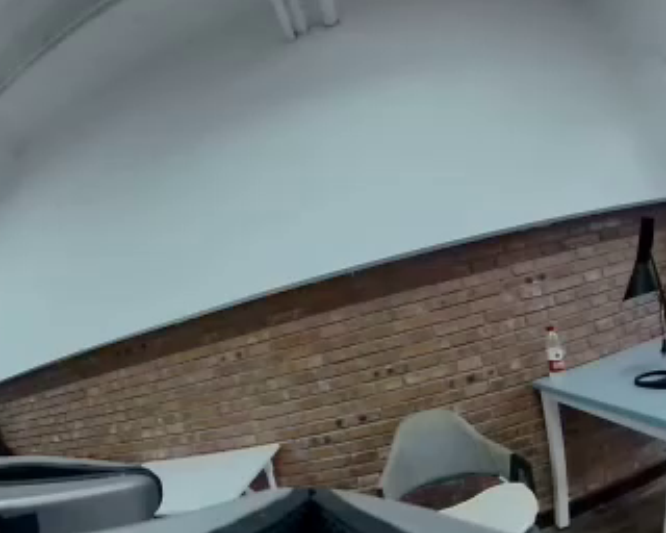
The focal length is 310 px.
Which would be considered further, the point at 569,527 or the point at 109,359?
the point at 109,359

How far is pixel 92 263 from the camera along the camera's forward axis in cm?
146.2

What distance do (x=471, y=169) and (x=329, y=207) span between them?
64.2 centimetres

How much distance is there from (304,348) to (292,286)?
0.296m

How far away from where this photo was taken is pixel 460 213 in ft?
4.305

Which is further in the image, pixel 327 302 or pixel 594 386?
pixel 327 302

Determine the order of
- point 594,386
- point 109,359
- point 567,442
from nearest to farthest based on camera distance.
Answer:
point 594,386 < point 567,442 < point 109,359

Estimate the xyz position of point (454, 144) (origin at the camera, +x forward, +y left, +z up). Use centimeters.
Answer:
(139.0, -54.5, 55.7)

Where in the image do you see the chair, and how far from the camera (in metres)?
(444, 450), 1.049 metres

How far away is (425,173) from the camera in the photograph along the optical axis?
1370 mm

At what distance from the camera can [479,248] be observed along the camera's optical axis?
1.407m

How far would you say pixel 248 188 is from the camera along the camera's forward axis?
1.440m

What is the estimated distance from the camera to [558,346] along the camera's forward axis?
1163 millimetres

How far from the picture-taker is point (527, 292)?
1338 millimetres

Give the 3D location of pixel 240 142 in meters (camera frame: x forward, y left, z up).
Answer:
(1.502, 0.440, 0.618)

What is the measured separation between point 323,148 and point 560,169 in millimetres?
1092

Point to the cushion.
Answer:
(492,509)

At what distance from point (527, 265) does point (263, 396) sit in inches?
54.10

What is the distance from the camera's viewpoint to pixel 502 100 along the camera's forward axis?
4.677ft
